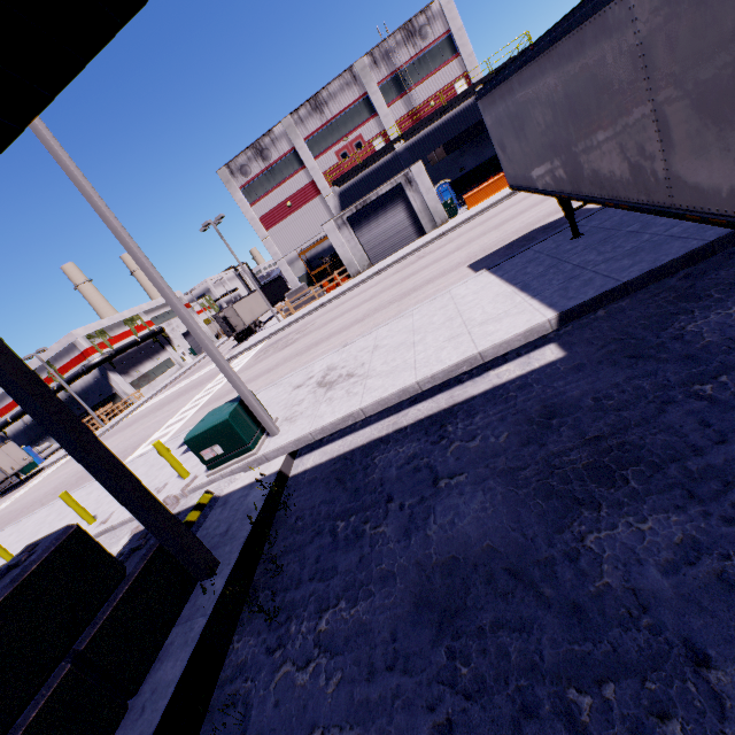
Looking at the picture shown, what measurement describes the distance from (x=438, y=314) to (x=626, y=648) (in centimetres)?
785

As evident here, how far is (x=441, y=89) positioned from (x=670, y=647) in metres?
39.6

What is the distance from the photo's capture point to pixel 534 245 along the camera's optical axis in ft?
34.1

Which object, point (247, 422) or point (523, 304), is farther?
point (247, 422)

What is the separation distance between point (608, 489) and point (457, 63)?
3888cm

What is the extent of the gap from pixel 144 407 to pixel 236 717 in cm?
3966

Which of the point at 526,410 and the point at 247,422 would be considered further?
the point at 247,422

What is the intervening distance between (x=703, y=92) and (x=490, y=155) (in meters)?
35.3

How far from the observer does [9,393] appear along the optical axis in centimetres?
446

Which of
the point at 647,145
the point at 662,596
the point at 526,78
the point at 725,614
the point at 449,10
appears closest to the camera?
the point at 725,614

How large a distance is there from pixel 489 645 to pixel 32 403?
18.7 ft

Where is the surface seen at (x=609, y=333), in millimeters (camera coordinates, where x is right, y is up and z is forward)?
(3865, 542, 5875)

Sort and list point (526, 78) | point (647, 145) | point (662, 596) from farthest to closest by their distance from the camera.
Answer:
1. point (526, 78)
2. point (647, 145)
3. point (662, 596)

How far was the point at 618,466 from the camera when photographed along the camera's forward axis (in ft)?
13.1

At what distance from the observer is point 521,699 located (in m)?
2.89

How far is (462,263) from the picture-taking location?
14750mm

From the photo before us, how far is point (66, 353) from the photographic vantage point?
149 feet

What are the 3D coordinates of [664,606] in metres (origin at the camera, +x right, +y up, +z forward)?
(2.33, -1.88, 2.88)

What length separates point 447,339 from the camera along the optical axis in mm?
7902

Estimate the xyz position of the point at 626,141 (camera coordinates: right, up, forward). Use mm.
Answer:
(3620, 3154, 5137)

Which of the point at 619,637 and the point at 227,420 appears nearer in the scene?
the point at 619,637

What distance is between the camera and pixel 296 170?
117ft

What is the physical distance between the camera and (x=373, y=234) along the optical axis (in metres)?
30.1
